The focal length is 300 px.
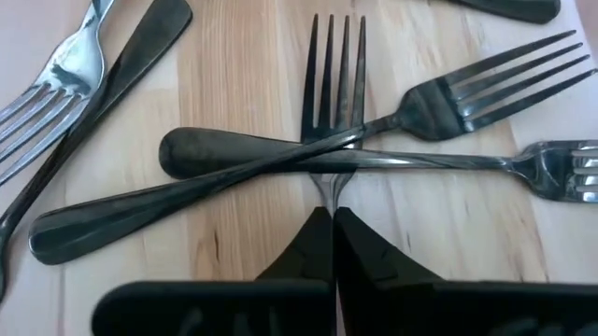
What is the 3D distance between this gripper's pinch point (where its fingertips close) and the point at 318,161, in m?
0.022

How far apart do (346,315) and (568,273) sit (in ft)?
0.300

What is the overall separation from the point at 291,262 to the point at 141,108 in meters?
0.091

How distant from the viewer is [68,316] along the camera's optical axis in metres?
0.102

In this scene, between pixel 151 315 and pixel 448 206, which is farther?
pixel 448 206

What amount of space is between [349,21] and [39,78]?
4.93 inches

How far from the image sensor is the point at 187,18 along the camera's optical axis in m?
0.124

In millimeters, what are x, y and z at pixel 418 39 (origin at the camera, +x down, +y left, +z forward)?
(-55, -50, 128)

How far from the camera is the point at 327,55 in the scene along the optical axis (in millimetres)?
124

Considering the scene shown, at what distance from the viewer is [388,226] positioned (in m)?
0.113

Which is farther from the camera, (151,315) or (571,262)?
(571,262)

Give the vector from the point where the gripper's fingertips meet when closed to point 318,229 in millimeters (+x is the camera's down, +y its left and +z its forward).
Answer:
(-2, 6, -24)

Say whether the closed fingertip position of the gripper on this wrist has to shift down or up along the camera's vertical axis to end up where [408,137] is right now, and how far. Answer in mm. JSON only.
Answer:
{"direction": "up", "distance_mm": 31}

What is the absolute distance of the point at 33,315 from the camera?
0.334 ft

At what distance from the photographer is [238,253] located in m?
0.108

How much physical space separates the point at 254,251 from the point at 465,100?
100mm

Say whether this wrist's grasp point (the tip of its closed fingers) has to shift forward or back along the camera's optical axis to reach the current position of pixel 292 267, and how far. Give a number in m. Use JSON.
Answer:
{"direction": "back", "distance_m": 0.046}

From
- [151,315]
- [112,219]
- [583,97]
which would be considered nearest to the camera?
[151,315]

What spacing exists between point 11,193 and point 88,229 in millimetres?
35

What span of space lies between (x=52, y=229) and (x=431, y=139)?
0.140 m

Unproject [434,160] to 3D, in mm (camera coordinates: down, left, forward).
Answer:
(-3, -51, 114)

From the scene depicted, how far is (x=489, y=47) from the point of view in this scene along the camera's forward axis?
0.419 feet

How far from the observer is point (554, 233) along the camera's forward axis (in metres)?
0.114

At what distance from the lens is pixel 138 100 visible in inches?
4.64

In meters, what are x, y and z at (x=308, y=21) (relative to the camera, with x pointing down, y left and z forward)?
(-0.062, -0.003, 0.127)

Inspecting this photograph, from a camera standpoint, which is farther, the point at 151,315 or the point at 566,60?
the point at 566,60

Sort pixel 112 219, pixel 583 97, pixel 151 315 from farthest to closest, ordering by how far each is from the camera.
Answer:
pixel 583 97 → pixel 112 219 → pixel 151 315
